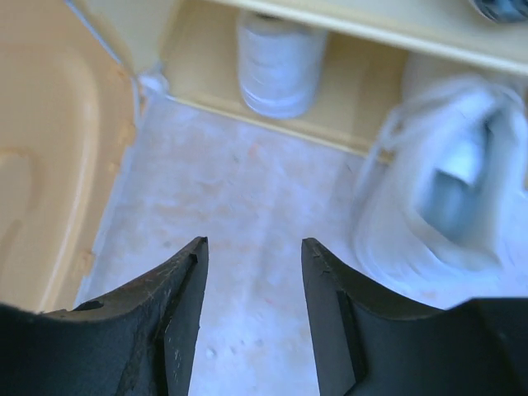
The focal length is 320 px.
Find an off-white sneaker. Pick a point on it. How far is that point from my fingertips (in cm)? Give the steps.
Where the fingertips would meet: pixel (255, 244), depth ≈ 14.9 cm
Off-white sneaker: pixel (440, 206), depth ≈ 22.0 cm
Forward = object depth − fingertip depth = 22.0 − 14.9 = 7.1 cm
Right of the fingertips ≈ 12.5 cm
Down from the fingertips ≈ -1.6 cm
Straight-line distance = √(forward² + right² + down²) = √(7.1² + 12.5² + (-1.6)²) = 14.5 cm
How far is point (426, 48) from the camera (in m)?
0.152
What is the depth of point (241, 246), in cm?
29.5
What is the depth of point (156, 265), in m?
0.298
